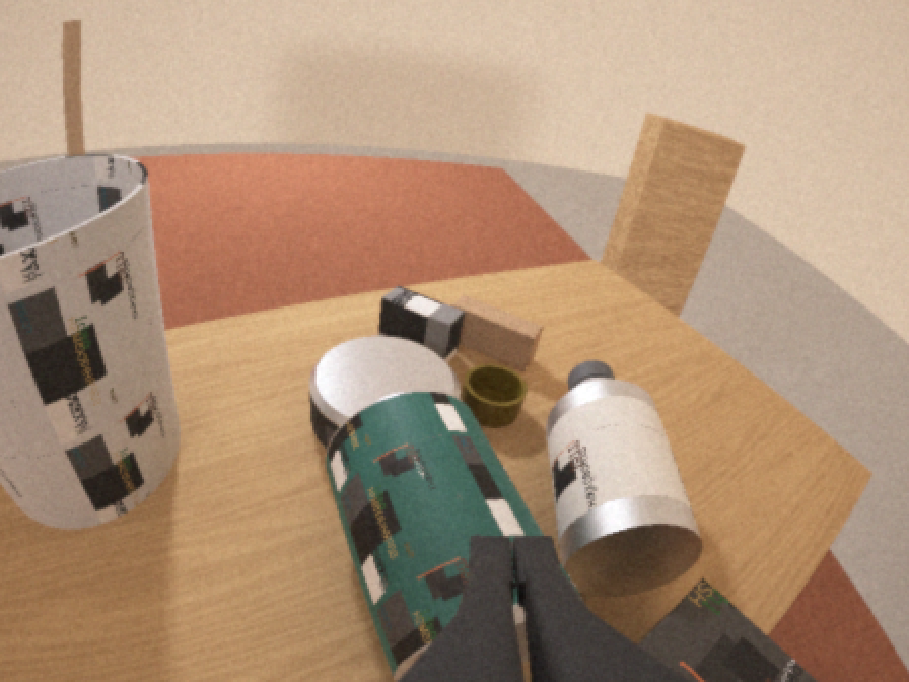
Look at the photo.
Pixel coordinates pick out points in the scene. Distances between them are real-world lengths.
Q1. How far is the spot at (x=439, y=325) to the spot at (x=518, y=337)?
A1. Around 5.7 cm

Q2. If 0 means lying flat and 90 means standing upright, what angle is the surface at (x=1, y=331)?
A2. Around 89 degrees

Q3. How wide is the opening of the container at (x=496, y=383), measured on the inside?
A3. Around 3.4 cm

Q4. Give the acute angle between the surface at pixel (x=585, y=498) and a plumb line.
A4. Around 33 degrees

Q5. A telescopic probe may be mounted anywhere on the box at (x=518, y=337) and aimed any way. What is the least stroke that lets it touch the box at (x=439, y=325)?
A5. Around 1.1 cm

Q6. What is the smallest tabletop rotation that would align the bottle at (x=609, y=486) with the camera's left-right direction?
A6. Around 87 degrees

